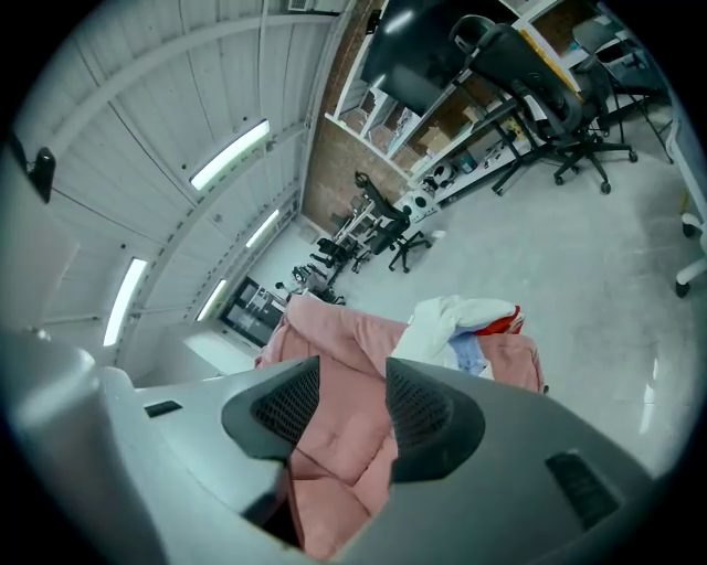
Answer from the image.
Query: What's the camera's distance to the spot at column 249, row 142?
[A] 19.7 ft
[B] 5.0 ft
[C] 39.3 ft
[D] 9.9 ft
Result: B
Query: What's the z-distance of the spot at column 343, row 203 from the camera?
[A] 9.3 ft
[B] 30.4 ft
[C] 13.8 ft
[D] 20.5 ft
Result: C
Query: checking depth order, the spot at column 270, row 213 or the spot at column 384, row 210 nearer the camera?
[A] the spot at column 270, row 213
[B] the spot at column 384, row 210
Result: B
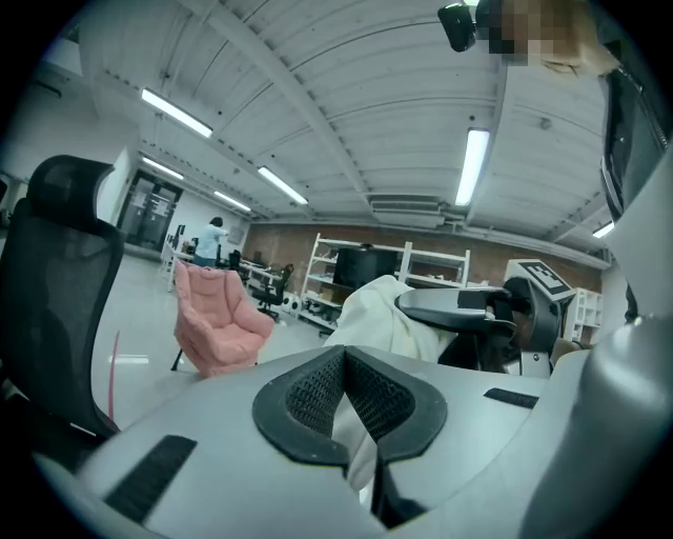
Query: What's the camera's distance to the cloth at column 381, row 313?
[A] 0.7 ft
[B] 0.5 ft
Result: B
Query: What's the z-distance of the spot at column 412, row 150 from the camera?
[A] 5.6 ft
[B] 25.0 ft
[C] 11.8 ft
[D] 2.6 ft
Result: A
Query: checking depth order, the spot at column 269, row 182 or the spot at column 382, row 146 nearer the camera?
[A] the spot at column 269, row 182
[B] the spot at column 382, row 146
Result: B
